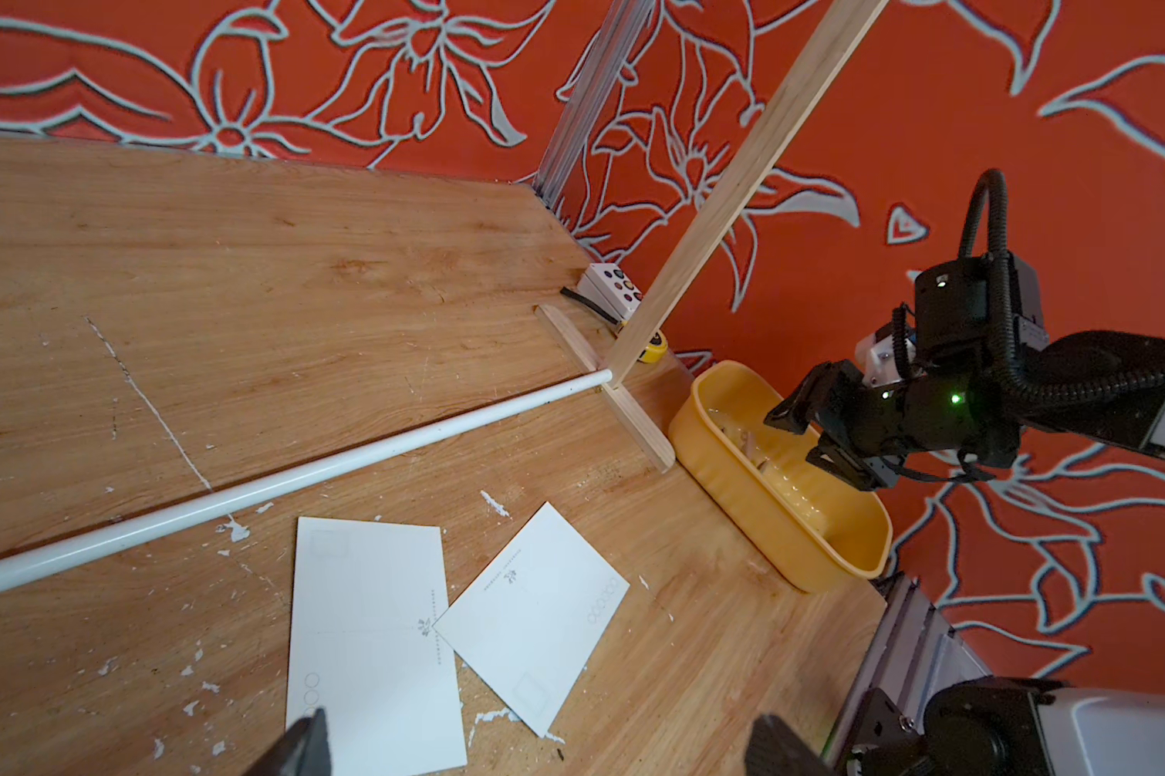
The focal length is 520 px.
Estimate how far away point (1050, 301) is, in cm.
49.8
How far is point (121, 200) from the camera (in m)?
0.41
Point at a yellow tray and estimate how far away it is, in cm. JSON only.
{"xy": [788, 525], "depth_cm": 48.8}
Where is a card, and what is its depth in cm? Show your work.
Pixel: (526, 622)
Edges: (487, 567), (587, 659)
Apparent size = √((587 - 487)² + (659 - 567)²) = 136 px
Actual size ≈ 9.3 cm
Distance = focal length · actual size / apparent size = 520 · 9.3 / 136 = 35.6 cm
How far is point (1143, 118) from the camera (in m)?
0.43
